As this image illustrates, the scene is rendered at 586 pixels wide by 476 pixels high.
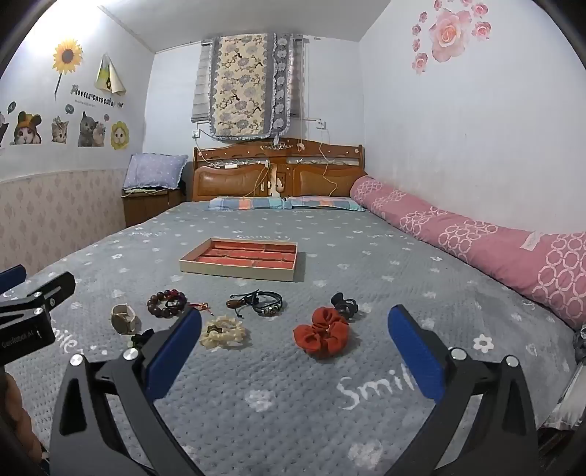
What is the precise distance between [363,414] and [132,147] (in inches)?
109.72

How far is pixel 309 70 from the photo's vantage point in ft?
6.508

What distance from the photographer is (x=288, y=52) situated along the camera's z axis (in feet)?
6.041

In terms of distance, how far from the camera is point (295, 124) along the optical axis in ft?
7.054

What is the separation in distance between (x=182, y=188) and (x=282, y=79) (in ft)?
5.124

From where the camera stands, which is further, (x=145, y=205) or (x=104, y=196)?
(x=145, y=205)

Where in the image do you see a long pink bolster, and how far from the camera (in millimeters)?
[476,242], 621 millimeters

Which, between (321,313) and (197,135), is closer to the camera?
(321,313)

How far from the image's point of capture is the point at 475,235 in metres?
0.652

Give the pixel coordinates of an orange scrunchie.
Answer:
(322,335)

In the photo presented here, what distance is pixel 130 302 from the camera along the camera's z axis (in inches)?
16.07

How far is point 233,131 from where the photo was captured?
204.2cm

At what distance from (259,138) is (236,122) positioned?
300 mm

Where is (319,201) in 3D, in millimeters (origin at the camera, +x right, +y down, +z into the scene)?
(220, -320, 1855)

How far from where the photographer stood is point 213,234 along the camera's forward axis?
3.350 ft

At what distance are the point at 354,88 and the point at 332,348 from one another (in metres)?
2.647

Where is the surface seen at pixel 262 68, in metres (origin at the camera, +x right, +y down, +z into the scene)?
(-0.328, -1.837, 1.886)

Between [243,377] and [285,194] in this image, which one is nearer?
[243,377]

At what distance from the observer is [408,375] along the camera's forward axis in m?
0.253
